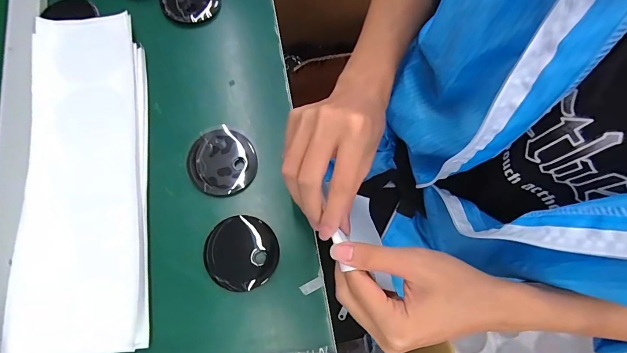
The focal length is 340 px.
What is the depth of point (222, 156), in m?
0.38
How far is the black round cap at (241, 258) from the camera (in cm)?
36.2
